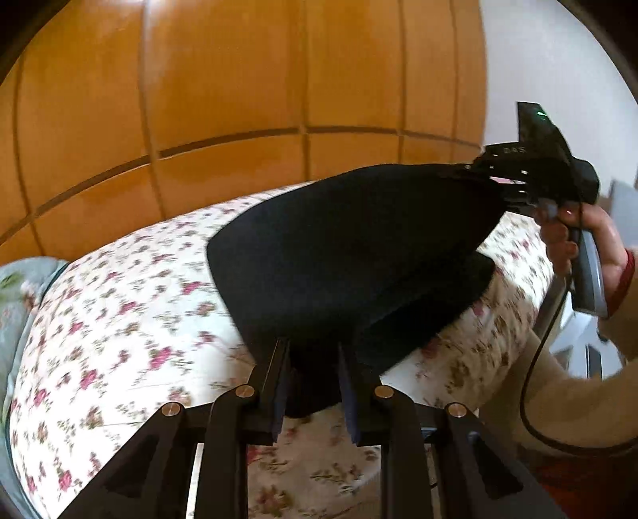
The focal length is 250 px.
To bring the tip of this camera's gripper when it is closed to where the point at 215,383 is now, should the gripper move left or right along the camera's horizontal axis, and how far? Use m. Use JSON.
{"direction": "left", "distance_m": 0.083}

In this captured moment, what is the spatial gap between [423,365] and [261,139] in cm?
58.3

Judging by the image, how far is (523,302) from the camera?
0.796 ft

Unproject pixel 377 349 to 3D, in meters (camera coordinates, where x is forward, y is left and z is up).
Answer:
(0.196, -0.054, -0.061)

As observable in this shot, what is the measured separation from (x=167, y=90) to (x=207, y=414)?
1.954 ft

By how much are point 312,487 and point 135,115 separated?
2.152 ft

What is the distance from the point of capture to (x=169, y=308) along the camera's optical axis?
0.257 m

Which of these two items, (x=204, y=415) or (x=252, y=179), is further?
(x=252, y=179)

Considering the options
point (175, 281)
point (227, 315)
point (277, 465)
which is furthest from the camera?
point (175, 281)

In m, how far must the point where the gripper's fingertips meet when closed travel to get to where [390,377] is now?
0.095

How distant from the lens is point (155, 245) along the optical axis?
1.239ft

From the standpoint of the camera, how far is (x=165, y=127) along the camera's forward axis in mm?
391

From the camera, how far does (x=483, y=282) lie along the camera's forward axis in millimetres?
254

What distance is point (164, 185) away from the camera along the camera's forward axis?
465 mm

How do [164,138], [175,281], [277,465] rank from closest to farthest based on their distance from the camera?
[277,465]
[175,281]
[164,138]

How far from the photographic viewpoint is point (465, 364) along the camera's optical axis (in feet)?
0.618

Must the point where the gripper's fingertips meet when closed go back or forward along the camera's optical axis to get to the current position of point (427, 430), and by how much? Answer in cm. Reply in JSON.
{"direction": "back", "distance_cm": 7.1}

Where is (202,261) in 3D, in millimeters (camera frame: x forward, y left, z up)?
(337, 164, 23)

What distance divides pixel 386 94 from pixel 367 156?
23.5cm

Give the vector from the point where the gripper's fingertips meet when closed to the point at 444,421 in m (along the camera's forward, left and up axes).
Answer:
(-0.070, -0.043, -0.012)

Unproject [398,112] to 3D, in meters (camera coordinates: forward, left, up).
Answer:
(0.659, -0.292, 0.561)

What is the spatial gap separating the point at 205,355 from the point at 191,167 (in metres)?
0.466

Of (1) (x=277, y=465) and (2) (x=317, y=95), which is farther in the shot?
(2) (x=317, y=95)

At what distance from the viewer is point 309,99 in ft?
1.699

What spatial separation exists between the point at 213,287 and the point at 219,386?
142 mm

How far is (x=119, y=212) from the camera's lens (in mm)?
427

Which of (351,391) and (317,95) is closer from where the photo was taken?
(351,391)
